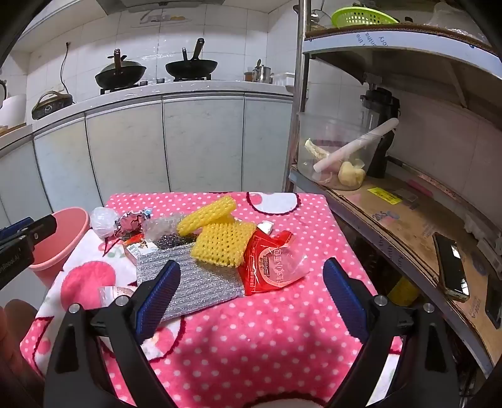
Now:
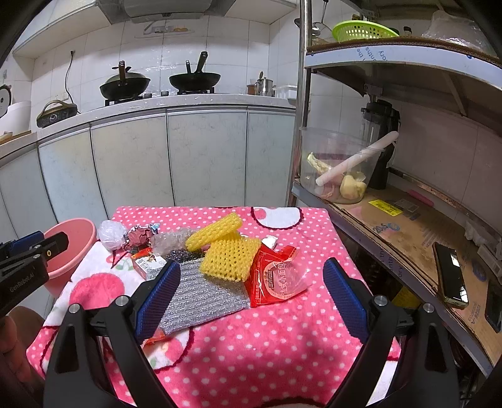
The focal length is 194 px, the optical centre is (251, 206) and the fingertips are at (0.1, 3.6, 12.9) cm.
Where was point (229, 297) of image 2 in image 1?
[222, 285]
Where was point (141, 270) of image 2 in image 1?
[132, 257]
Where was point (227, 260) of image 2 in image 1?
[219, 244]
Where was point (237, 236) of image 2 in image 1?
[230, 220]
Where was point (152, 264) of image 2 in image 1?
[144, 250]
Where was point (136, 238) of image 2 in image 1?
[128, 224]
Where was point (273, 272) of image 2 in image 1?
[268, 258]
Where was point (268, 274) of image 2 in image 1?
[263, 260]
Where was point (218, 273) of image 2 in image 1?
[210, 258]
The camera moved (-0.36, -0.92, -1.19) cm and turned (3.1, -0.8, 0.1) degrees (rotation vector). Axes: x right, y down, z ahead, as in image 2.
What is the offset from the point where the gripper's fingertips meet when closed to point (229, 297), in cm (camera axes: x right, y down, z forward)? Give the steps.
Same point in image 1: (222, 285)
Lens distortion: small
Corrected for the turn = (222, 285) rotated by (-3.1, 0.8, -0.1) degrees = (224, 297)
Parallax in x = 224 - 229 = -5 px, too small to triangulate
Estimated depth: about 22.7 cm
Right of the camera: about -2.9 cm
Down from the camera: about 11.6 cm
Offset = (right, down, depth) - fingertips = (-2.9, 11.6, 22.7) - (0.1, 3.6, 12.9) = (-3.0, 8.0, 9.8) cm
Would closing now pinch that exact spot? no
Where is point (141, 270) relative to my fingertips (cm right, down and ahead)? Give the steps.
Same point in image 1: (132, 257)
Lens distortion: too large to triangulate
Estimated depth: about 25.0 cm
Right of the camera: about -16.9 cm
Down from the camera: about 9.7 cm
Offset = (right, down, depth) - fingertips = (-16.9, 9.7, 25.0) - (0.1, 3.6, 12.9) = (-17.0, 6.1, 12.1) cm
Would closing now pinch that exact spot? no
